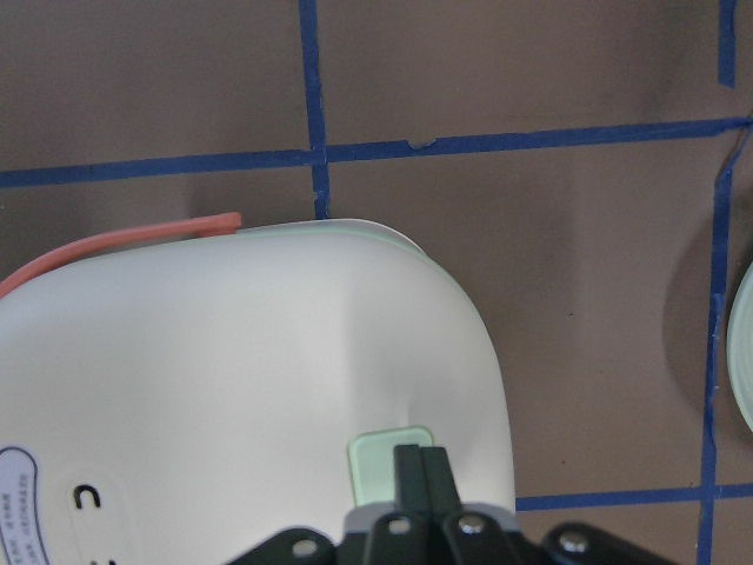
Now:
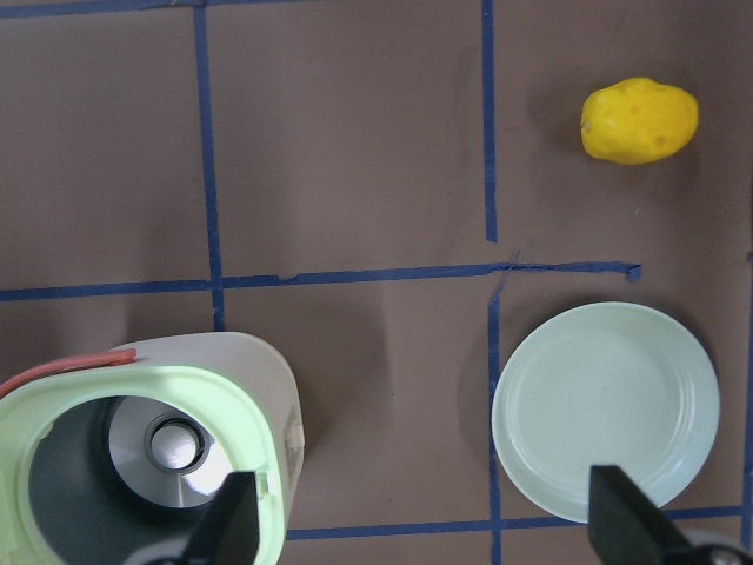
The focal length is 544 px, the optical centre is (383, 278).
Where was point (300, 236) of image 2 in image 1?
[442, 79]
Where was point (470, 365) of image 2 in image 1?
[684, 270]
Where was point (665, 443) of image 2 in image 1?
out of view
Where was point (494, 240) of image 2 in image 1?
[730, 83]
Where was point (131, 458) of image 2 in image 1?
hidden
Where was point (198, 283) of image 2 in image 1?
[291, 154]
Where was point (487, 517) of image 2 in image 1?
[696, 482]
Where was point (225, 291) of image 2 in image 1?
[331, 166]
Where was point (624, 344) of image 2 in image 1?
out of view
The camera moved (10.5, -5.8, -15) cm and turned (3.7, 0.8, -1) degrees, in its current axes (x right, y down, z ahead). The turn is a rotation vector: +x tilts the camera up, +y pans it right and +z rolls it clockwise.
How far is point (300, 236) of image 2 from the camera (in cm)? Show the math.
Same point in image 1: (442, 79)
Lens distortion: small
Without the rotation = (442, 79) rotated by (-3.7, -0.8, 1) degrees = (436, 119)
Shift in x = 436 - 300 = 136 px
Pixels from centre = 436 - 383 = 53 px
Depth = (focal length × move right - pixels from centre × move ahead) / shift = (544 × 10.5 - 53 × (-15)) / 136 = (5712 - (-795)) / 136 = 6507 / 136 = 47.8 cm
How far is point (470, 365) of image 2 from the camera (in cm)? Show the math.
Same point in image 1: (684, 270)
Lens distortion: small
Without the rotation = (684, 270) rotated by (-3.7, -0.8, 1) degrees = (674, 310)
Shift in x = 674 - 470 = 204 px
Pixels from centre = 674 - 383 = 291 px
Depth = (focal length × move right - pixels from centre × move ahead) / shift = (544 × 10.5 - 291 × (-15)) / 204 = (5712 - (-4365)) / 204 = 10077 / 204 = 49.4 cm
